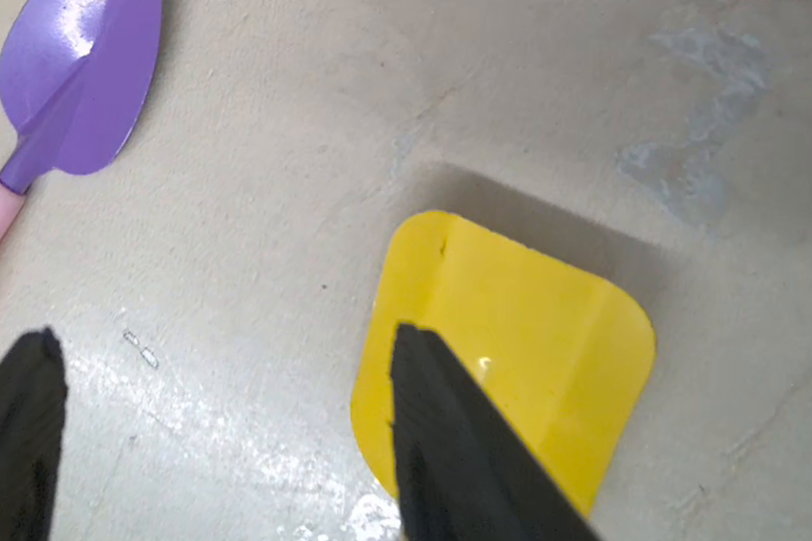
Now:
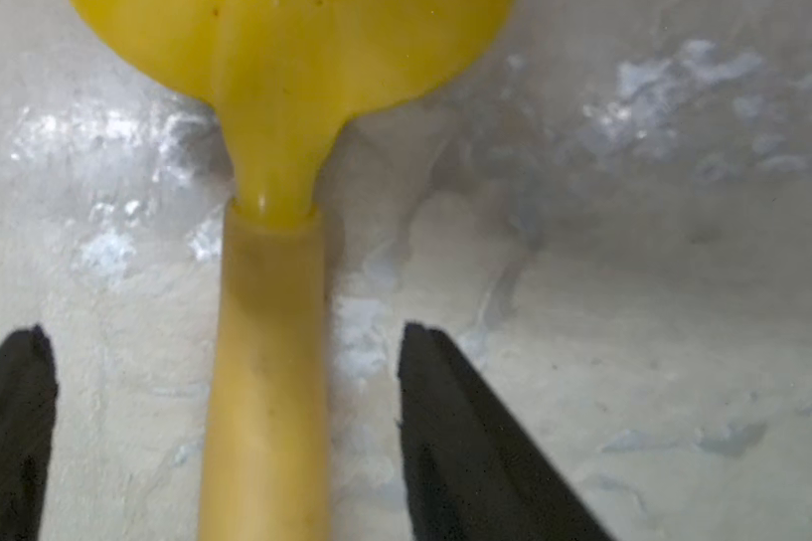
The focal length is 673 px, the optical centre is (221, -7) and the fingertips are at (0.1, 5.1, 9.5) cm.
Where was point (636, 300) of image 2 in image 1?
out of view
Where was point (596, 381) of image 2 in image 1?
out of view
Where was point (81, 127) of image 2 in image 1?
[312, 474]
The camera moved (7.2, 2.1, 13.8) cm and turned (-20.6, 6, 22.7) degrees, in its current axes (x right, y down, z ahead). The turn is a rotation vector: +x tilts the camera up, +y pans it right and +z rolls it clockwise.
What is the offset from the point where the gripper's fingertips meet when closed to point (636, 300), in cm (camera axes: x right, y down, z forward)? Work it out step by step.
In image 1: out of view, so can't triangulate
Depth: about 11.2 cm
Right of the camera: about 6.9 cm
Down from the camera: about 4.8 cm
From the fingertips = (right, down, depth) - fingertips = (6.9, 4.8, 11.2) - (0.1, 5.1, 9.5) = (6.8, -0.3, 1.7) cm
Is that point where the fingertips would close? no
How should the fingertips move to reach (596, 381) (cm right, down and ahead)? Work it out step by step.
In image 1: out of view, so can't triangulate
Depth: about 11.7 cm
Right of the camera: about 6.6 cm
Down from the camera: about 6.3 cm
From the fingertips = (right, down, depth) - fingertips = (6.6, 6.3, 11.7) - (0.1, 5.1, 9.5) = (6.5, 1.2, 2.2) cm
Is that point where the fingertips would close? no
